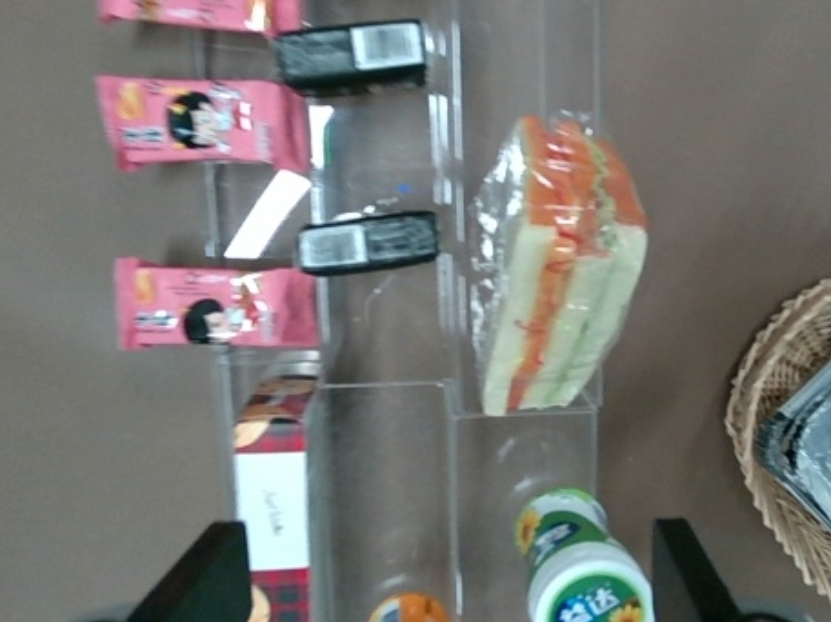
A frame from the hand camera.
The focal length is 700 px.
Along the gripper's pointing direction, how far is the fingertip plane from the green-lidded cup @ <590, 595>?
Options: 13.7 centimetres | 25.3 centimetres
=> 13.7 centimetres
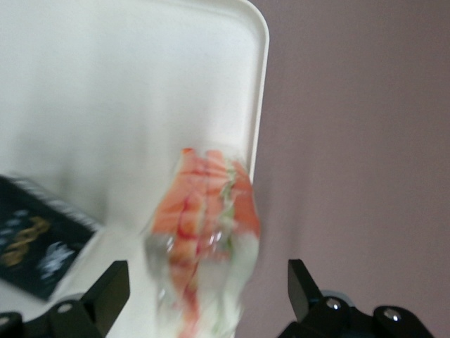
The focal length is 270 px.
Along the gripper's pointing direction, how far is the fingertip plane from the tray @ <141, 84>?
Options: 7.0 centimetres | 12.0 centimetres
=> 7.0 centimetres
